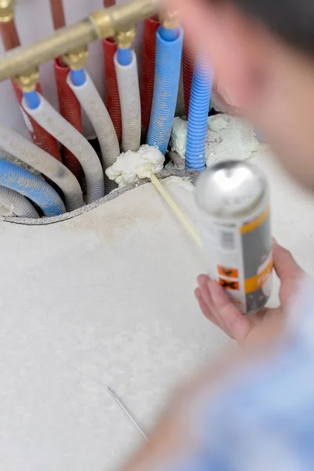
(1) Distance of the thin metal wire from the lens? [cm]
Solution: about 94.8 cm
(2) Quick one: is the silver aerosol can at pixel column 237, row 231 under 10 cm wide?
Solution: yes
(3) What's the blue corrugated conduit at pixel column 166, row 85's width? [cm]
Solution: about 2.7 cm
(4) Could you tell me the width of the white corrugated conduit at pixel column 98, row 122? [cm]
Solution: about 2.3 cm
